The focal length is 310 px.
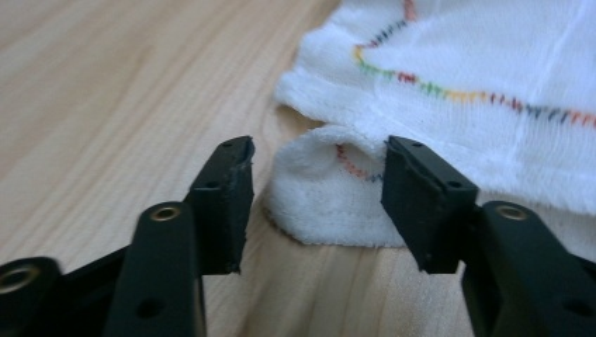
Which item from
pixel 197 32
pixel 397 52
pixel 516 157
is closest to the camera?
pixel 516 157

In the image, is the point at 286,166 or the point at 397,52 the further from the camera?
the point at 397,52

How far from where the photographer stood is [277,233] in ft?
0.348

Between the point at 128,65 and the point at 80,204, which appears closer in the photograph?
the point at 80,204

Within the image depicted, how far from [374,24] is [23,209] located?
15.8 centimetres

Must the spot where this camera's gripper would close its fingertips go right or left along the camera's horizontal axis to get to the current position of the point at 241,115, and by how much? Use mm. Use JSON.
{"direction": "left", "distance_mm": 34}

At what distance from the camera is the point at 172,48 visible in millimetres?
142

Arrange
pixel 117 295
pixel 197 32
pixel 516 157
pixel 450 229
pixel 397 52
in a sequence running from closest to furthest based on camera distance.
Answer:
pixel 117 295 < pixel 450 229 < pixel 516 157 < pixel 397 52 < pixel 197 32

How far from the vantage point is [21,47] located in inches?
5.52

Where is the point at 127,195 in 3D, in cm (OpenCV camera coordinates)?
(-6.2, 1.0, 11.0)

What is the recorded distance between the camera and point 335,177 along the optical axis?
10.2 centimetres

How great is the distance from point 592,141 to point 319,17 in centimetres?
12.1

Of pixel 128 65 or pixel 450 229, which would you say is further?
pixel 128 65

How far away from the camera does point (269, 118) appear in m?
0.127

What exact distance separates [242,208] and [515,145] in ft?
0.305

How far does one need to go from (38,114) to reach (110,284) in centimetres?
10.2

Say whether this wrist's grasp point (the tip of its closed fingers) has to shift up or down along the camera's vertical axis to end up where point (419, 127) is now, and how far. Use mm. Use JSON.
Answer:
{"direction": "up", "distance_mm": 21}

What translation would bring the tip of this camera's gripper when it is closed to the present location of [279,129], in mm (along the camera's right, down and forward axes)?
(-18, -22, 12)

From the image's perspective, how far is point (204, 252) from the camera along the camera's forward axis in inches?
2.97

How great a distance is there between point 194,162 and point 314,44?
0.226 feet

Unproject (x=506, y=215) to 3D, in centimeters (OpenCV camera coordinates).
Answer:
(4.7, 1.1, 6.7)

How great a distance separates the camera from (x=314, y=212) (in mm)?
109

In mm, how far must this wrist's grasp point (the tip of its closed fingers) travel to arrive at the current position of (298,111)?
33

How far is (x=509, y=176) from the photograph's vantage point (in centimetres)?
9.9

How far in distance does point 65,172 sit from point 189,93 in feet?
0.183

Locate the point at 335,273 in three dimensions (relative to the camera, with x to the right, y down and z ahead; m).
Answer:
(0.013, 0.035, 0.101)

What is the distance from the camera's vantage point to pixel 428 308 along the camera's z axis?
0.097 m
